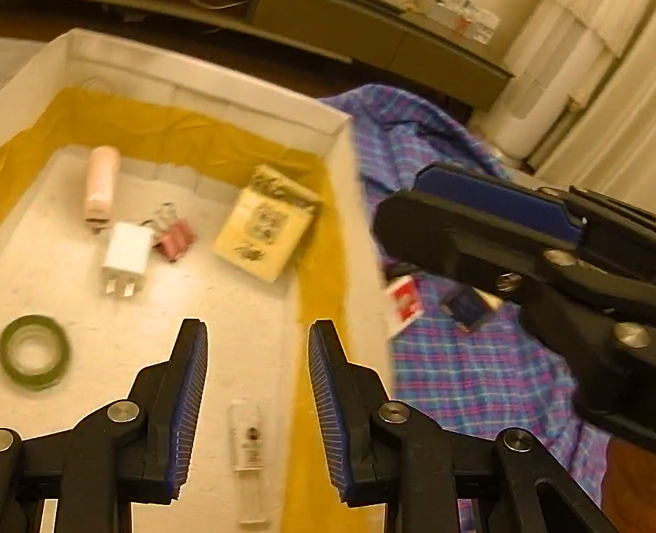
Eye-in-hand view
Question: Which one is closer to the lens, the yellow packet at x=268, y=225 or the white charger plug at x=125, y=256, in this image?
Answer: the white charger plug

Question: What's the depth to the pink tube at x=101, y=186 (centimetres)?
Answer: 26.8 centimetres

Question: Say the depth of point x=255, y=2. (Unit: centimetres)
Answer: 122.4 centimetres

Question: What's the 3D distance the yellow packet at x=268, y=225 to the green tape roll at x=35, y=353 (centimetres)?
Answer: 18.5 centimetres

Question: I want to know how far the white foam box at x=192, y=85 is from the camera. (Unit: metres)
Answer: 0.268 metres

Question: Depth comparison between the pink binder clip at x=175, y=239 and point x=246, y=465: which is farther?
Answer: the pink binder clip at x=175, y=239

